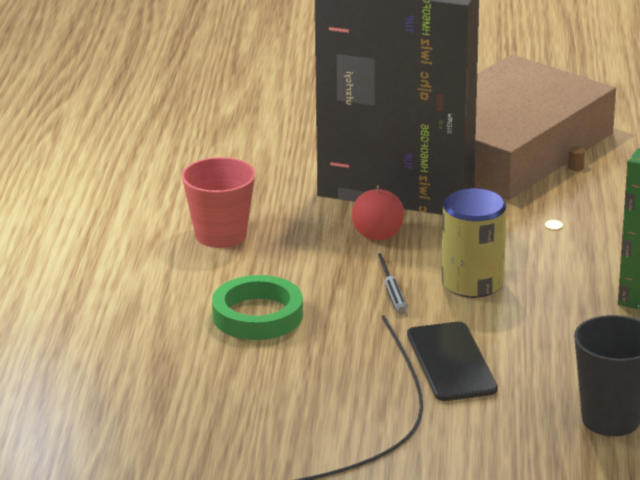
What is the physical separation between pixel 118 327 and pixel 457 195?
42.3 centimetres

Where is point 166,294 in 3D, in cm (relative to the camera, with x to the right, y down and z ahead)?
(-18.1, 6.4, 248.9)

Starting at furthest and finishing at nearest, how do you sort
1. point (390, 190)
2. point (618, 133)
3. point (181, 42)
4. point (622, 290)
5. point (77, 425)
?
point (181, 42) → point (618, 133) → point (390, 190) → point (622, 290) → point (77, 425)

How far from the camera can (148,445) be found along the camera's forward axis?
7.292ft

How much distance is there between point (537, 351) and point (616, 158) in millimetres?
488

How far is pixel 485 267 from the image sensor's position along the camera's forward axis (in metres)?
2.451

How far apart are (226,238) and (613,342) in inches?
21.61

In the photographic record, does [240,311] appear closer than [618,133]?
Yes

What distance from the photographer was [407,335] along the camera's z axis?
7.865 ft

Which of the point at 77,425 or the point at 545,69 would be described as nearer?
the point at 77,425

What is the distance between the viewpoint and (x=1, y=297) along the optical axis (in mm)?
2487

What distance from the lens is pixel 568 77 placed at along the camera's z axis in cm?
283.0

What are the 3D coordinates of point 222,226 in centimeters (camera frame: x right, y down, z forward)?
(-11.8, -1.6, 256.2)

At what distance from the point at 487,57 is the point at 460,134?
49.4cm

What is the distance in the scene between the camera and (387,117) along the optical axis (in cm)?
260.5

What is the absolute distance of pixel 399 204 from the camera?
101.38 inches

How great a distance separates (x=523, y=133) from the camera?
8.818 feet
